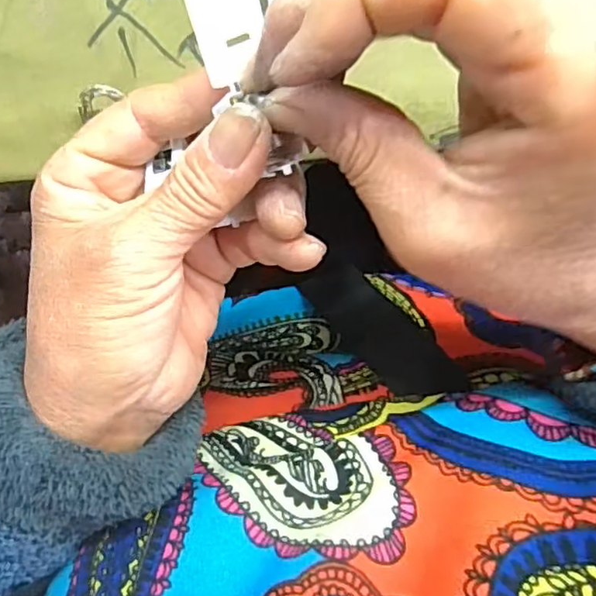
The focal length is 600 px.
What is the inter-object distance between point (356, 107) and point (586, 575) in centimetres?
14.6

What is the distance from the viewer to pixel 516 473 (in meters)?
0.220

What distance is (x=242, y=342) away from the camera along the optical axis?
13.85 inches

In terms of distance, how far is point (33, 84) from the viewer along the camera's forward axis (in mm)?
223

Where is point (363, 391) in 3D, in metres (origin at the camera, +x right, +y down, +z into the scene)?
(0.024, 0.043, 0.290)

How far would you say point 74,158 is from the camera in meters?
0.180

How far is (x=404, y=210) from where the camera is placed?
160 mm

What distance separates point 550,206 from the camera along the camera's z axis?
0.488ft

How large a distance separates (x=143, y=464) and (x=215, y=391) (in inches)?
4.48

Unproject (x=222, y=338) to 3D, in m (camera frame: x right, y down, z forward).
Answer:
(-0.050, 0.024, 0.359)

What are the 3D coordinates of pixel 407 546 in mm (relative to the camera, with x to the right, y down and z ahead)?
(31, 80, 209)

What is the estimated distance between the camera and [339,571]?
0.197 meters

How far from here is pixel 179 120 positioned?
17.7cm

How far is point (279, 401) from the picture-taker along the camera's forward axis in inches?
11.45

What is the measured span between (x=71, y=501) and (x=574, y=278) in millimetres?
151
